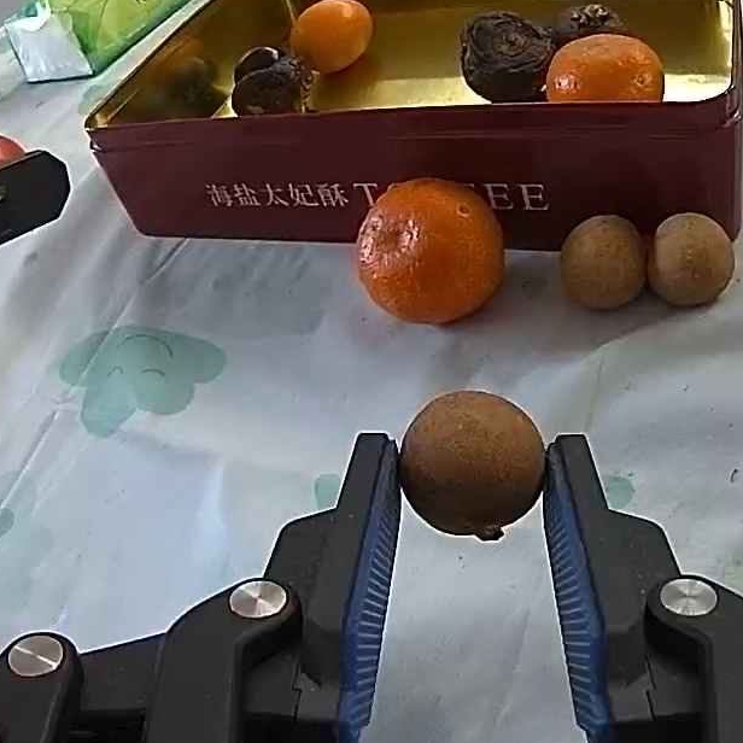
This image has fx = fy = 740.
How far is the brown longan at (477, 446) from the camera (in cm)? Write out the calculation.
Actual size ≈ 2.3 cm
Opposite edges: (448, 534), (495, 396)
Size in pixels = sqrt((495 - 448)^2 + (534 - 396)^2) = 146 px
Depth = focal length * actual size / size in pixels = 740 * 2.3 / 146 = 11.7 cm
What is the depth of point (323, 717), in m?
0.065
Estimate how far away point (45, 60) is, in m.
0.440
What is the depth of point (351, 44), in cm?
32.8
